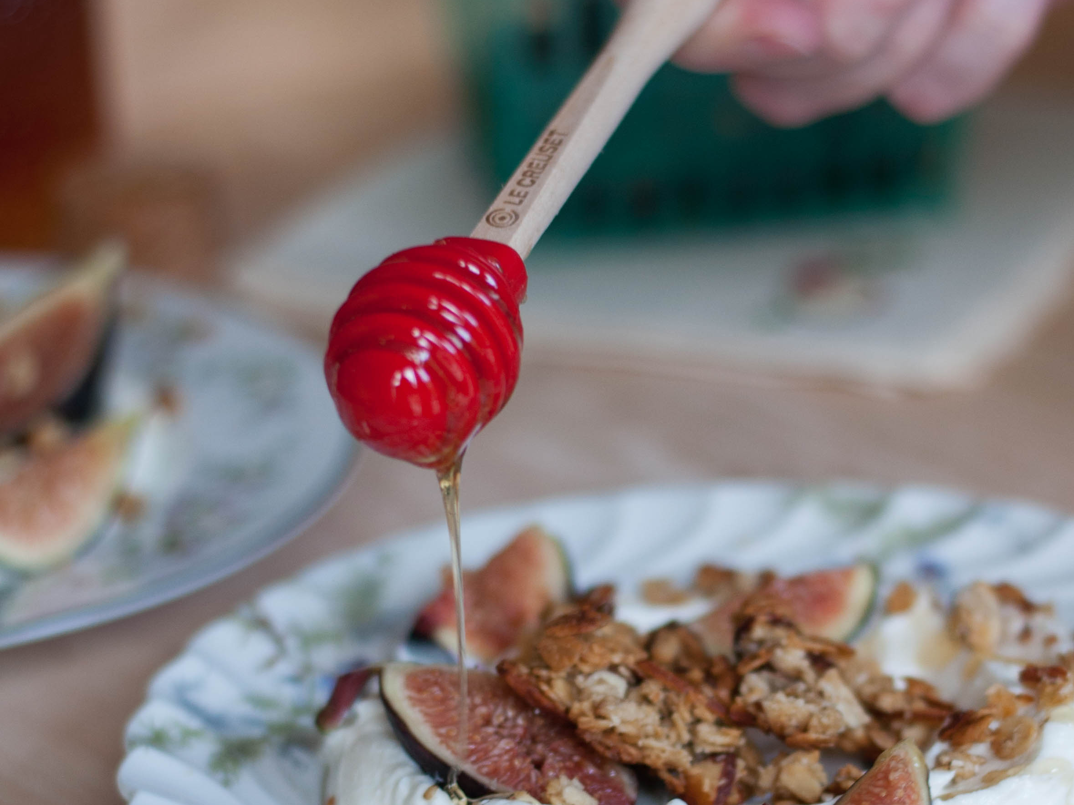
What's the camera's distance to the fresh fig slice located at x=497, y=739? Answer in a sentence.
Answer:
Relative to the camera, the fresh fig slice located at x=497, y=739 sits at a depth of 40.3 cm.
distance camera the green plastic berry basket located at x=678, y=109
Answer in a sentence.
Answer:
Along the camera's viewing axis, the green plastic berry basket located at x=678, y=109 is 62.7 cm out.
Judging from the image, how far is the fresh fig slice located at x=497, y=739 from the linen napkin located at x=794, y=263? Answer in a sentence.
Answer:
Taking depth into account, the fresh fig slice located at x=497, y=739 and the linen napkin located at x=794, y=263 are 26.3 cm apart.
